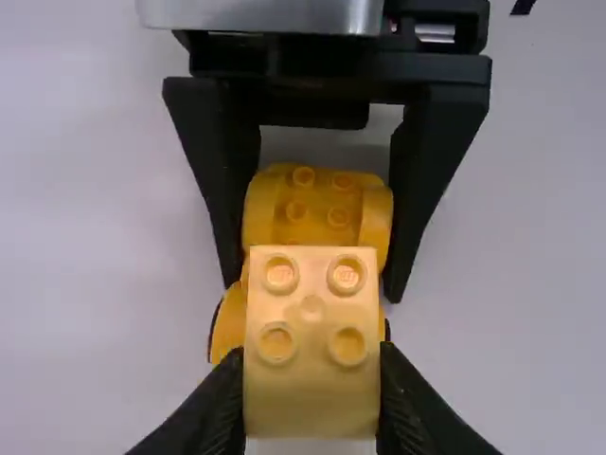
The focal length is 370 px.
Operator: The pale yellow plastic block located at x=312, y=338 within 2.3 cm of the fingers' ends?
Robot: Yes.
